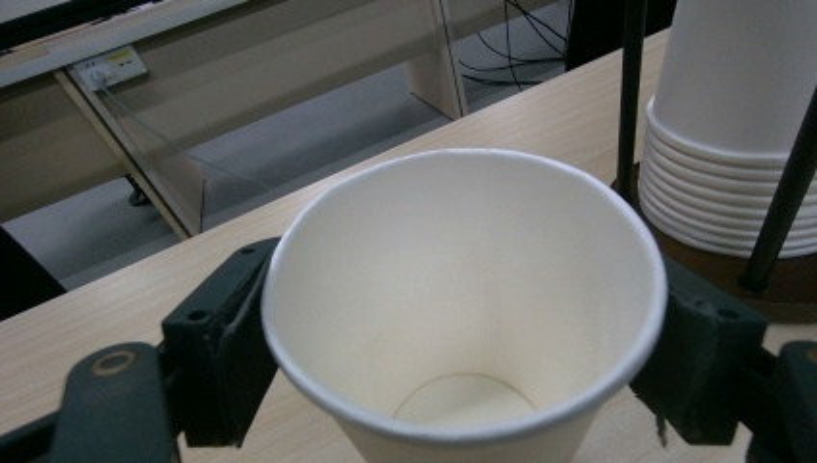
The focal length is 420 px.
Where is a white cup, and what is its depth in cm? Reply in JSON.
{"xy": [463, 303], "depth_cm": 12.2}
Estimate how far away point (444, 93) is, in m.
1.690
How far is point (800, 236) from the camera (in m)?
0.144
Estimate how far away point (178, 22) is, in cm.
117.6
